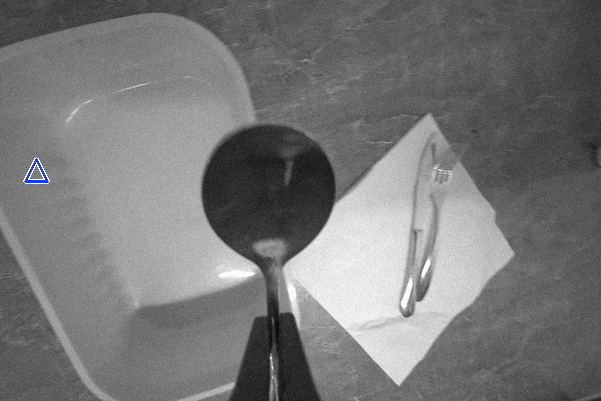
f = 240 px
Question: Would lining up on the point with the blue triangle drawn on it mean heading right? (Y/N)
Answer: N

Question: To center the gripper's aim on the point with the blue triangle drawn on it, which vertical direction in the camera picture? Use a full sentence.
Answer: To point right at the point with the blue triangle drawn on it, the image-frame shift for the gripper is up.

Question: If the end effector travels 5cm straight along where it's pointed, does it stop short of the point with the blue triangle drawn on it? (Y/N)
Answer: Y

